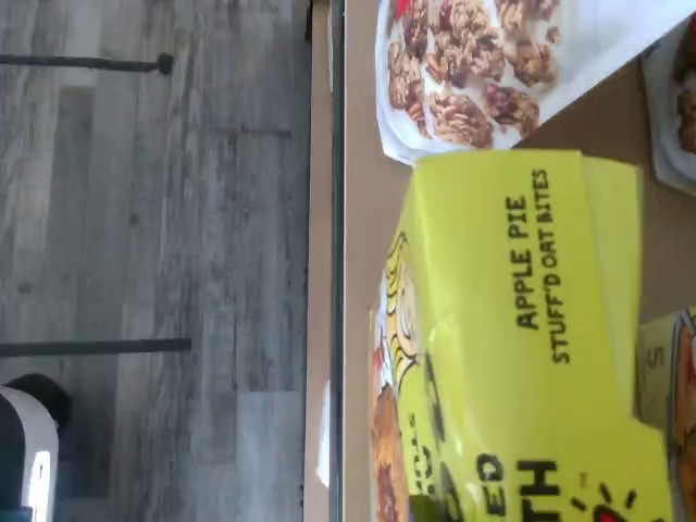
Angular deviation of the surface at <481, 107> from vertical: 1°
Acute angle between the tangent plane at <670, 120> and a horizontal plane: 90°
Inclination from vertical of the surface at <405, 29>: 10°
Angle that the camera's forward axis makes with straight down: 16°
